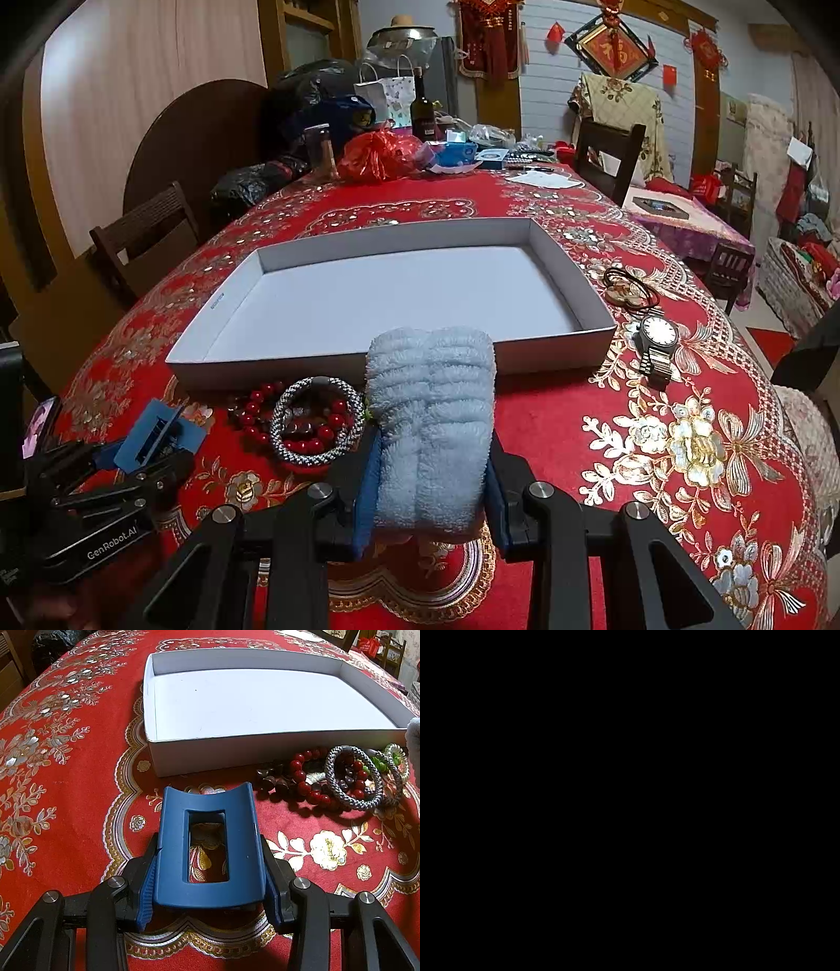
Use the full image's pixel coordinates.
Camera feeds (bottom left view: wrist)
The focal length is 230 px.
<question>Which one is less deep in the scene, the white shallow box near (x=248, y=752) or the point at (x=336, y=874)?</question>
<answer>the point at (x=336, y=874)</answer>
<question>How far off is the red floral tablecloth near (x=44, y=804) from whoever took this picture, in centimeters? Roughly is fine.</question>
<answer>about 15 centimeters</answer>
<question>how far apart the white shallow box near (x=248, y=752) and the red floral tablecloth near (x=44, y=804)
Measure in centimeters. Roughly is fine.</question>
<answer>about 16 centimeters</answer>
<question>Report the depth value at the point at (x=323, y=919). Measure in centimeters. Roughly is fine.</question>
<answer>about 6 centimeters</answer>
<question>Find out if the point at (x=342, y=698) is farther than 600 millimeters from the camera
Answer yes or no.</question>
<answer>no</answer>
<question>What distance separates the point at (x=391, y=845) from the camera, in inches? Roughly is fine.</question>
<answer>about 5 inches</answer>
